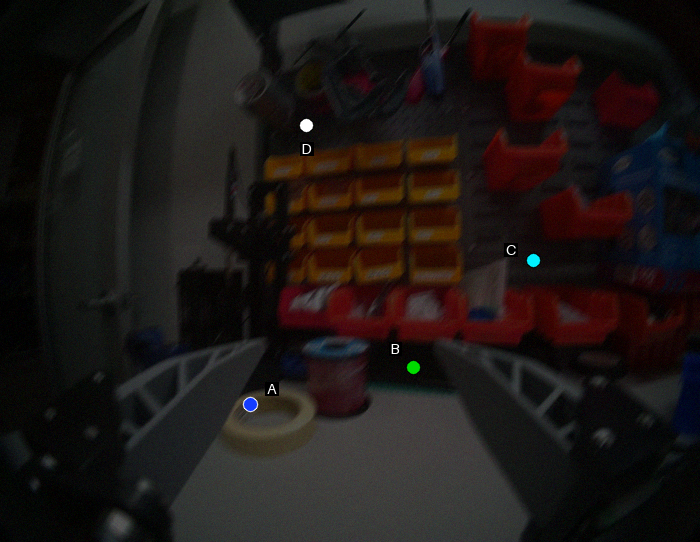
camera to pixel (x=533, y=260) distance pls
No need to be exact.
51 cm

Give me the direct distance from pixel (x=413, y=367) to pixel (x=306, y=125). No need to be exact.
60 cm

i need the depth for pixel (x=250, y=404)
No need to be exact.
33 cm

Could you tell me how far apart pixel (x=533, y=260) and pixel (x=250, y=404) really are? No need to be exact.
57 cm

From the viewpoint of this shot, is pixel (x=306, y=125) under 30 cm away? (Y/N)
N

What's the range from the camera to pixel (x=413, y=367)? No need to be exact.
50 cm

